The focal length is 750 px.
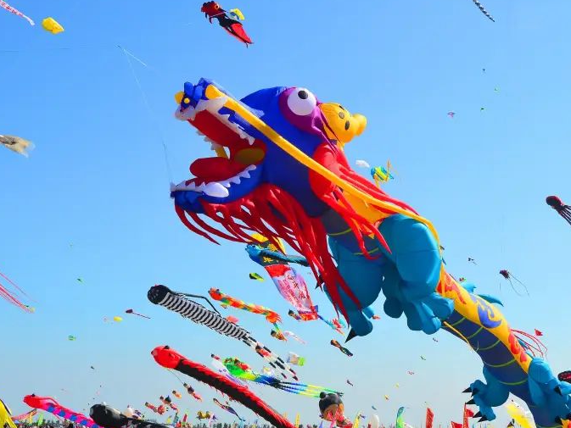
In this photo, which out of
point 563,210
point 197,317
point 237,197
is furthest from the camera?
point 197,317

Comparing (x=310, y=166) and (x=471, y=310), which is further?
(x=471, y=310)

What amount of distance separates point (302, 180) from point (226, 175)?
161 centimetres

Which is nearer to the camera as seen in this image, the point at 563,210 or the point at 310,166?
the point at 310,166

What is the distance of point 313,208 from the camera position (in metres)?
16.3

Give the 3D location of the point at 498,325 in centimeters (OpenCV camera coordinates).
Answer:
(621, 324, 2195)

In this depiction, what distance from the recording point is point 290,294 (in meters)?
25.1

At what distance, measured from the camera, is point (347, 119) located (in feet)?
55.8

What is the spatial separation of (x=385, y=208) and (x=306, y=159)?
97.1 inches

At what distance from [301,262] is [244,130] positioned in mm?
5211

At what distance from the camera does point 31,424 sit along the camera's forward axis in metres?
68.4

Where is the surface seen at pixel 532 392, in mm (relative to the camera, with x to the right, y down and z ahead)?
(7496, 5435, 22815)

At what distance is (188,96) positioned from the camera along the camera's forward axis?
14.9 meters

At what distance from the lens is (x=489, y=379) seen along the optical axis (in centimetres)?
2332

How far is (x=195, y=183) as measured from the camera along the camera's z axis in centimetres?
1504

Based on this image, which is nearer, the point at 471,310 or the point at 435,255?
the point at 435,255

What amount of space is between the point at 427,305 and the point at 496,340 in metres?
5.91

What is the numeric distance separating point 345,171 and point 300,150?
1.23m

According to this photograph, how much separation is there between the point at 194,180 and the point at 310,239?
2810 mm

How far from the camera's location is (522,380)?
74.7ft

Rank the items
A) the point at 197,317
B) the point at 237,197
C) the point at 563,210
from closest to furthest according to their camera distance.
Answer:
the point at 237,197, the point at 563,210, the point at 197,317

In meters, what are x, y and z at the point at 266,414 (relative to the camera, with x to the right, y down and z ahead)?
(-0.92, 9.87, 36.80)

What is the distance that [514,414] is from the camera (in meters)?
33.9
